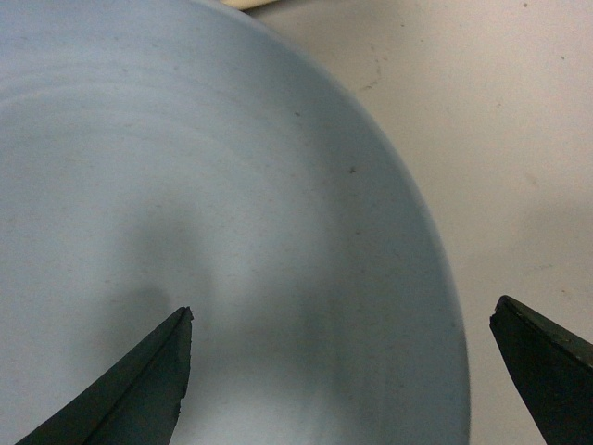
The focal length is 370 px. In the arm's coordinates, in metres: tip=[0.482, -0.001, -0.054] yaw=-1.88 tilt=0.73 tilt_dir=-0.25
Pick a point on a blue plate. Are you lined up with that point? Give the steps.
Blue plate: pixel (233, 233)
Spot straight below the gripper: (326, 309)
Error right in the image ≈ -0.027 m
Error up in the image ≈ 0.022 m
Image right, in the arm's axes = (cos(yaw), sin(yaw)) = (cos(-1.88), sin(-1.88)) = (-0.304, -0.953)
Image up, in the arm's axes = (-sin(yaw), cos(yaw)) = (0.953, -0.304)
Move = error right × image right + error up × image up = -0.027 × (-0.304, -0.953) + 0.022 × (0.953, -0.304) = (0.029, 0.019) m
Goal = tip + move = (0.482, -0.001) + (0.029, 0.019) = (0.511, 0.018) m
Distance to move = √(0.029² + 0.019²) = 0.035 m
Lined up (within 0.02 m)? 0.035 ≥ 0.02, so no
